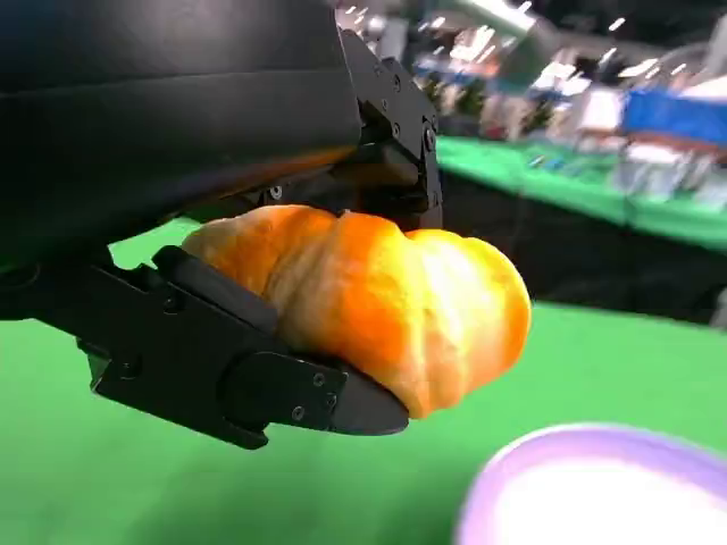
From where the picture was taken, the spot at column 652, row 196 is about 72.3 cm away.
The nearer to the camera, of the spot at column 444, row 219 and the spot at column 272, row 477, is the spot at column 272, row 477.
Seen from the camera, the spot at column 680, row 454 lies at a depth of 21.9 cm.
